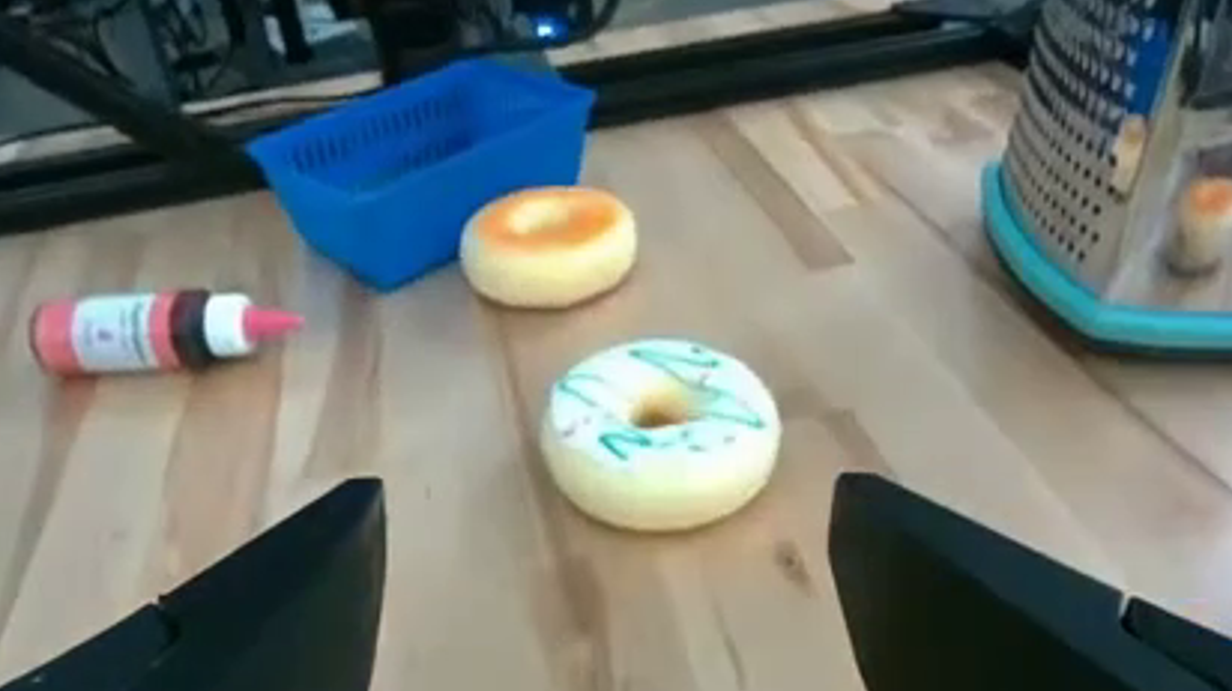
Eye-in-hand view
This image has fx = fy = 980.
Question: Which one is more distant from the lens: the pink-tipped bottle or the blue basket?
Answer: blue basket

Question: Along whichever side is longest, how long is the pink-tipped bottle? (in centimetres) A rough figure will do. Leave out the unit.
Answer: 12

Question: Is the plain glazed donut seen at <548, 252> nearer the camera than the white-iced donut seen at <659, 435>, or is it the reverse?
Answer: white-iced donut

